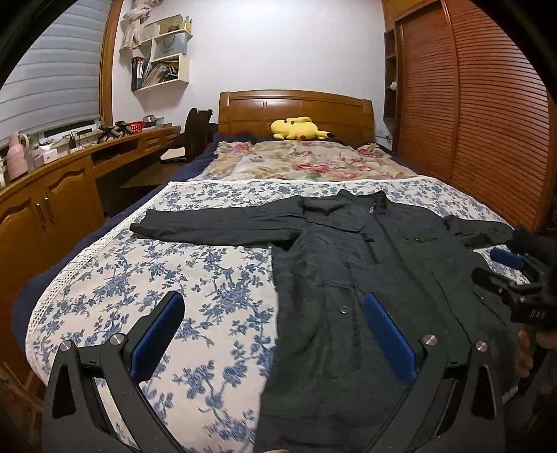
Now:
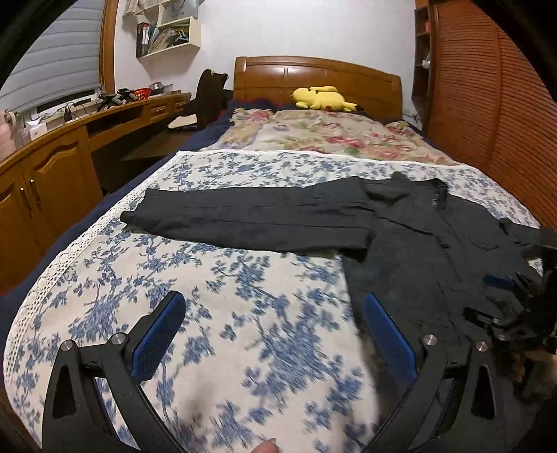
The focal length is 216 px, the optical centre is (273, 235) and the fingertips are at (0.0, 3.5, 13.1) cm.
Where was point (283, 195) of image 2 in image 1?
[243, 212]
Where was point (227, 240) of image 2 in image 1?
[202, 241]
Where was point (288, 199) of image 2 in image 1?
[245, 214]
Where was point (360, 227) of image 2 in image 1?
[288, 228]
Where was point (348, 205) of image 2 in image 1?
[285, 216]
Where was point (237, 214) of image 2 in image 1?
[210, 225]
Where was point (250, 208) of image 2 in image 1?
[219, 221]
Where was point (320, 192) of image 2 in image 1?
[267, 208]
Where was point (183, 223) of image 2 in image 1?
[173, 231]
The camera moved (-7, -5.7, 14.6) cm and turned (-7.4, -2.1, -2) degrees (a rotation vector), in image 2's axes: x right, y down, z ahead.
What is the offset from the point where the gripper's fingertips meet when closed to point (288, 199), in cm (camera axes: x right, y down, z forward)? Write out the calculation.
In image 1: (245, 214)
Lens distortion: small
Without the rotation = (245, 214) rotated by (7.4, 2.1, 2) degrees = (254, 185)
Shift in x = 254 - 288 = -34 px
Pixels from centre = 254 - 273 = -19 px
Depth = (focal length · move right - pixels from centre · move ahead) / shift = (216 · (-7) - (-19) · 14.6) / (-34) = (-1512 - (-277.4)) / (-34) = -1234.6 / (-34) = 36.3 cm
Right of the camera = (x - centre x) · depth / focal length = (288 - 273) · 36.3 / 216 = 2.5 cm
Down from the camera = (y - centre y) · depth / focal length = (199 - 235) · 36.3 / 216 = -6.0 cm
From the fingertips = (right, down, depth) - fingertips = (2.5, -6.0, 36.3) - (0.0, 3.5, 13.1) = (2.5, -9.5, 23.2) cm
Between the fingers? no
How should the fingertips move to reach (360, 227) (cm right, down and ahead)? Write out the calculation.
In image 1: (288, 228)
Lens distortion: too large to triangulate
Depth by eye ≈ 28.8 cm
Right of the camera ≈ 12.4 cm
Down from the camera ≈ -1.1 cm
From the fingertips = (right, down, depth) - fingertips = (12.4, -1.1, 28.8) - (0.0, 3.5, 13.1) = (12.4, -4.6, 15.7) cm
Between the fingers? no
